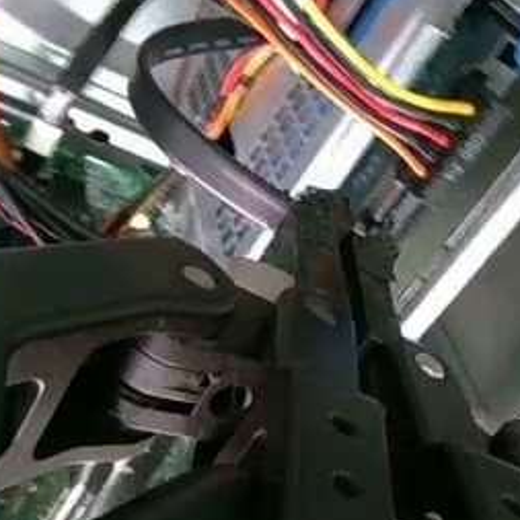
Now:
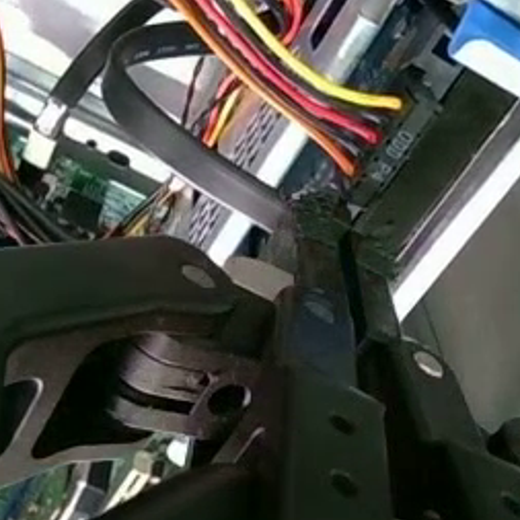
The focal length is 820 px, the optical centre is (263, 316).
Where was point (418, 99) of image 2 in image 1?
[492, 105]
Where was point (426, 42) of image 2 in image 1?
[490, 48]
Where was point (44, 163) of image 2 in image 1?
[46, 151]
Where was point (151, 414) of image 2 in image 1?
moved
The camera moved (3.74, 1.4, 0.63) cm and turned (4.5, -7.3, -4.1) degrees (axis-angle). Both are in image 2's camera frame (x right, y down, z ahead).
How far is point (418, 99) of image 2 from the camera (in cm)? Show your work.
Match in image 1: (492, 105)
Lens distortion: small
Without the rotation = (492, 105) rotated by (-4.5, 7.3, 4.1) degrees = (617, 185)
Disparity in x = 617 - 418 = 199 px
Pixels from centre = 617 - 263 = 354 px
Depth = (focal length * move right - pixels from centre * move ahead) / disparity = (820 * 3.74 - 354 * 0.63) / 199 = (3066.8 - 223.02) / 199 = 2843.78 / 199 = 14.3 cm
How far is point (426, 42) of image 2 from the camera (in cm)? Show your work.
Match in image 1: (490, 48)
Lens distortion: small
Without the rotation = (490, 48) rotated by (-4.5, 7.3, 4.1) degrees = (618, 128)
Disparity in x = 618 - 426 = 192 px
Pixels from centre = 618 - 263 = 355 px
Depth = (focal length * move right - pixels from centre * move ahead) / disparity = (820 * 3.74 - 355 * 0.63) / 192 = (3066.8 - 223.65) / 192 = 2843.15 / 192 = 14.8 cm
